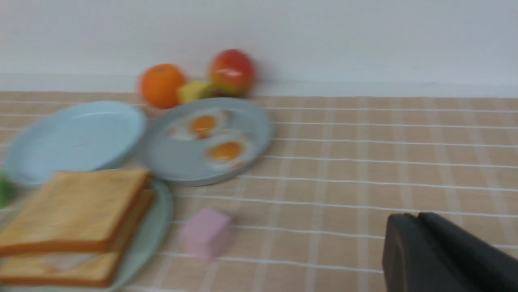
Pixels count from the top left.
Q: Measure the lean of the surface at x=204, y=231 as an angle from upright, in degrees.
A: 88 deg
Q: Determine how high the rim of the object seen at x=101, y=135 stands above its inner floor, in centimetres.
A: 1.5 centimeters
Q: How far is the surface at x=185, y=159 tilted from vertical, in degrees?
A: 89 deg
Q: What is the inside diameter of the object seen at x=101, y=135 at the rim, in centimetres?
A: 17.4 centimeters
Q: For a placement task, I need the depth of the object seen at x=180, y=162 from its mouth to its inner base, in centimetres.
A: 1.5 centimeters
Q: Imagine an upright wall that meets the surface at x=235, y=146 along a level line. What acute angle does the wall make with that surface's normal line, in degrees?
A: 3 deg
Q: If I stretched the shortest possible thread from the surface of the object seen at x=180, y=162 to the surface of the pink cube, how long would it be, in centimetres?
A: 6.8 centimeters
